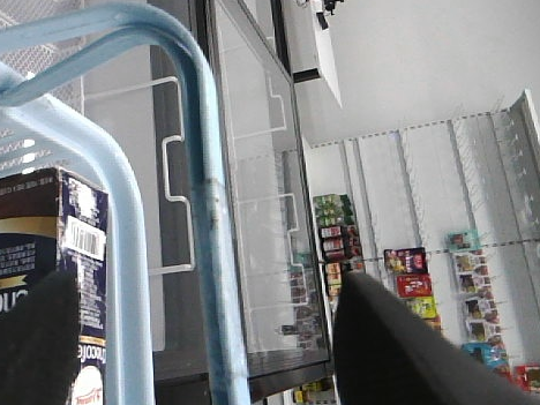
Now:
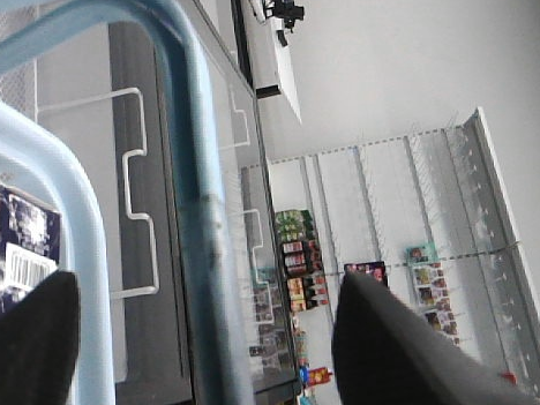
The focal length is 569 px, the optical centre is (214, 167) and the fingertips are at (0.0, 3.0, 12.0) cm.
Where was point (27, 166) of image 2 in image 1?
[80, 154]
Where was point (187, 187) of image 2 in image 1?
[196, 174]
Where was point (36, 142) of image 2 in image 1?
[88, 134]
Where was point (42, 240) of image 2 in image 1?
[93, 214]
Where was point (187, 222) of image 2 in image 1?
[195, 199]
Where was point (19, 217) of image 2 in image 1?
[76, 195]
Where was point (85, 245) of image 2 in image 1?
[127, 221]
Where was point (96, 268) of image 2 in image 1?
[136, 238]
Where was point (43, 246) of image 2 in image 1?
[94, 219]
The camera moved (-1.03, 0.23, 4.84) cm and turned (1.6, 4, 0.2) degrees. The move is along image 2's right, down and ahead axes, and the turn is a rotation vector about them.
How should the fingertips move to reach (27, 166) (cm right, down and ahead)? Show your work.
Same point in image 1: (80, 154)
Lens distortion: small
Corrected for the turn = (80, 154) rotated by (-1.6, -4, -0.2) degrees = (37, 170)
Parallax in x = 37 − 27 = 10 px
Pixels from centre = 37 − 214 = -177 px
Depth = (focal length × move right − pixels from centre × move ahead) / parallax = (569 × (-1.03) − (-177) × 4.84) / 10 = (-586.07 − (-856.68)) / 10 = 270.61 / 10 = 27.1 cm
Right of the camera = (x − centre x) × depth / focal length = (27 − 214) × 27.1 / 569 = -8.9 cm
Down from the camera = (y − centre y) × depth / focal length = (166 − 167) × 27.1 / 569 = 0.0 cm
From the fingertips = (right, down, depth) − fingertips = (-8.9, 0.0, 27.1) − (0.0, 3.0, 12.0) = (-8.9, -3.0, 15.1) cm
Between the fingers? no
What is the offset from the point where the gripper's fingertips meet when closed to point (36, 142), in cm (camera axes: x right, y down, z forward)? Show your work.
Same point in image 1: (88, 134)
Lens distortion: small, but there's too little parallax to triangulate reliably
Estimated depth ≈ 25.8 cm
Right of the camera = (x − centre x) × depth / focal length = (36 − 214) × 25.8 / 569 = -8.1 cm
Down from the camera = (y − centre y) × depth / focal length = (142 − 167) × 25.8 / 569 = -1.1 cm
From the fingertips = (right, down, depth) − fingertips = (-8.1, -1.1, 25.8) − (0.0, 3.0, 12.0) = (-8.1, -4.1, 13.8) cm
Between the fingers? no
